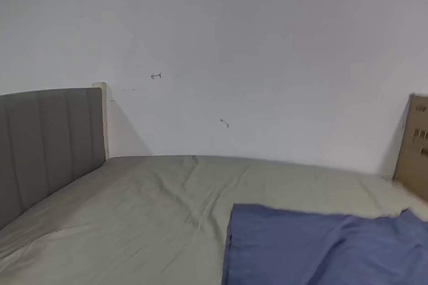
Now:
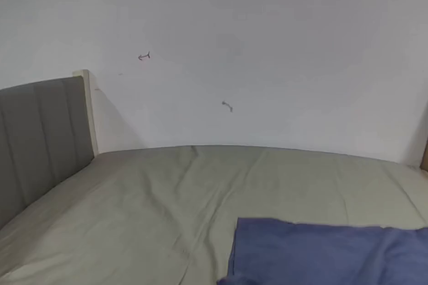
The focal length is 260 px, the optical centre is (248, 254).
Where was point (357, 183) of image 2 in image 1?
[330, 187]
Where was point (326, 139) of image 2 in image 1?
[308, 153]
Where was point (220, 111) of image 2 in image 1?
[218, 126]
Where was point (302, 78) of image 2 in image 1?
[288, 100]
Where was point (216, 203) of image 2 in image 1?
[216, 195]
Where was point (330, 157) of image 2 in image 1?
[311, 168]
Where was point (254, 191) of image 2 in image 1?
[246, 189]
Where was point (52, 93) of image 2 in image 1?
[77, 99]
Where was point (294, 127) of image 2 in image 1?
[281, 142]
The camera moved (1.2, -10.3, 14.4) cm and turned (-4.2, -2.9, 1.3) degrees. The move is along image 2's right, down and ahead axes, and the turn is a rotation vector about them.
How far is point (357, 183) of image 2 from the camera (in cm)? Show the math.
Match in image 1: (330, 187)
Lens distortion: too large to triangulate
Depth by eye: about 71.5 cm
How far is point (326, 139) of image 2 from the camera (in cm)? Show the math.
Match in image 1: (308, 153)
Lens distortion: too large to triangulate
Depth by eye: about 100.2 cm
